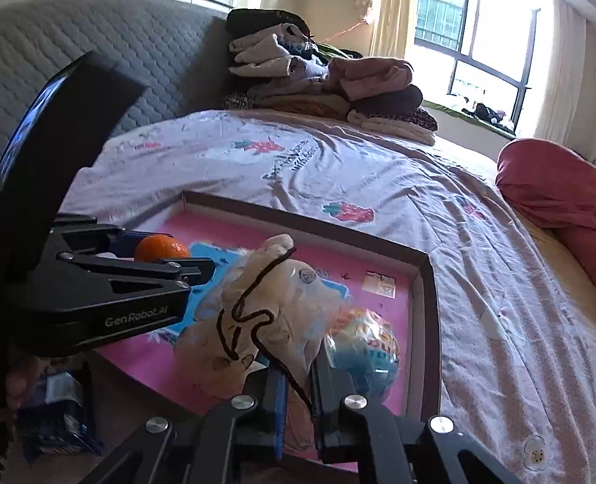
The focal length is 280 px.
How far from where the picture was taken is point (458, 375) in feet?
0.58

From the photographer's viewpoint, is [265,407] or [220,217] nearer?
[265,407]

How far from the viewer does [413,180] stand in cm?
52.8

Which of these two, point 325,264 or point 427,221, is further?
point 427,221

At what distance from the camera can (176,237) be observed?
29.2 centimetres

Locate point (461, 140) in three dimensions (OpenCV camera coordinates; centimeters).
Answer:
(159.0, -104.9, 228.7)

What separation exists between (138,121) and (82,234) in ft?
2.97

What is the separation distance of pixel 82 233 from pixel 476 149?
301.1 centimetres

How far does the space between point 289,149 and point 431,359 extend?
523mm

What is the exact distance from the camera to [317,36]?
2139mm

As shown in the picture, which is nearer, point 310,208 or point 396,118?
point 310,208

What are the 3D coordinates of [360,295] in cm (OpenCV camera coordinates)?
(5.7, 4.8, 24.5)

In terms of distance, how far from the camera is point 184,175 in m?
0.43

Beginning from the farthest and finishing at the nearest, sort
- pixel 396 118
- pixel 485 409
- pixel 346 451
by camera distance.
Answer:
1. pixel 396 118
2. pixel 485 409
3. pixel 346 451

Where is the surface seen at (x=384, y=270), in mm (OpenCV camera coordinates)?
(90, 28, 279)

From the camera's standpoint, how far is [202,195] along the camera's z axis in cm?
33.1

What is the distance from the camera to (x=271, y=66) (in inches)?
41.98

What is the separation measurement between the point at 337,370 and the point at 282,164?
0.46 meters

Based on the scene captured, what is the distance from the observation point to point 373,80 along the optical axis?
99.1 cm

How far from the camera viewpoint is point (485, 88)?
93.48 inches

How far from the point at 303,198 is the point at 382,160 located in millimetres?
310

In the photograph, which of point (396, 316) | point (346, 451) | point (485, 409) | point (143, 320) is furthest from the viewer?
point (396, 316)

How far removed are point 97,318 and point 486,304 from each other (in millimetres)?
323
